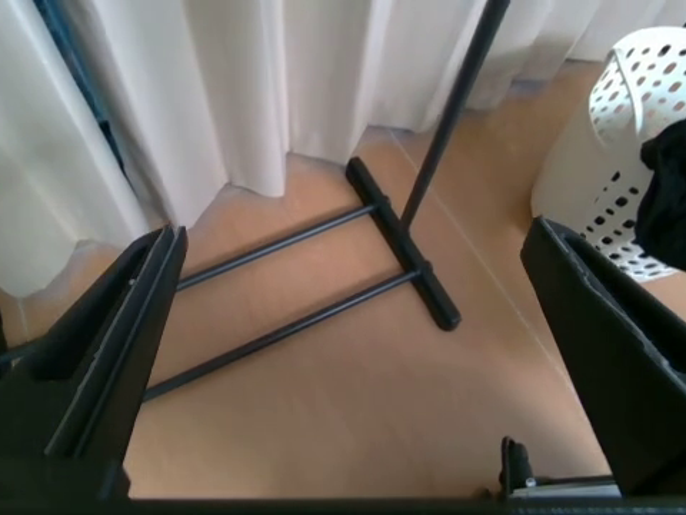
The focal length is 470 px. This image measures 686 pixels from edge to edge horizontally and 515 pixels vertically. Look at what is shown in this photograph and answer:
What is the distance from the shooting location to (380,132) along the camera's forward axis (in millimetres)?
1072

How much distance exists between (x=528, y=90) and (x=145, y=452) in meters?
1.158

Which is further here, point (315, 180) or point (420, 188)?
point (315, 180)

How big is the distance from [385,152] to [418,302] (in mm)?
358

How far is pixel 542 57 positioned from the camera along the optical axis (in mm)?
1088

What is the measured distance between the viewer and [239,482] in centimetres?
72.1

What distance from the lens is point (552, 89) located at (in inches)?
47.36

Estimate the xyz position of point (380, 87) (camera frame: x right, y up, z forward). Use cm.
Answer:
(7.5, 34.2, 94.9)

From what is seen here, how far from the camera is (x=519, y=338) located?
2.894 feet

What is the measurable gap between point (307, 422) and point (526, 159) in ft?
2.458

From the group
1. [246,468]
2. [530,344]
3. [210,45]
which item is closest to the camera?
[210,45]

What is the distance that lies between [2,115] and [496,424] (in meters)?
0.866

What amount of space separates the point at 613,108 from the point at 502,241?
1.025 ft

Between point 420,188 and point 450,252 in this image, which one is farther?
point 450,252

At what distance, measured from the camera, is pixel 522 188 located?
1.041 m

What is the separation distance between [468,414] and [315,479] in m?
0.280

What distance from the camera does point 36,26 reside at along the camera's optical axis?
0.457 metres

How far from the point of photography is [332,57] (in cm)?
75.4

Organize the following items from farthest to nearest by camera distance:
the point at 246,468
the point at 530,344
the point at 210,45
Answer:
the point at 530,344
the point at 246,468
the point at 210,45

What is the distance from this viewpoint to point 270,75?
0.655 metres

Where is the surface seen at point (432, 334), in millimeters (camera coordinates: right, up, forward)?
(162, -139, 870)

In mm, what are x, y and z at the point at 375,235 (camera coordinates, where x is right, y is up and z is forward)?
(63, 45, 952)

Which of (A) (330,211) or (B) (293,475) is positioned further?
(A) (330,211)
